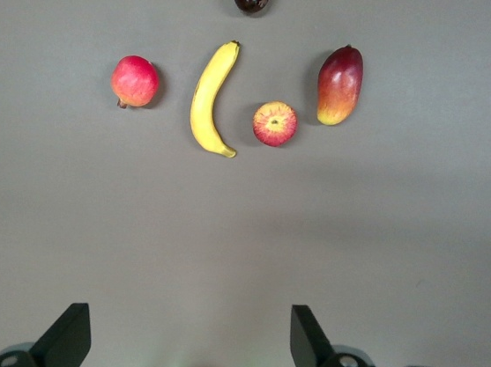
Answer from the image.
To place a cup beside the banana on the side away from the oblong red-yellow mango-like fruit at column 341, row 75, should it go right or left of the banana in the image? Left.
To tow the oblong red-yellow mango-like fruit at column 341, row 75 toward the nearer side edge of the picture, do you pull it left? No.
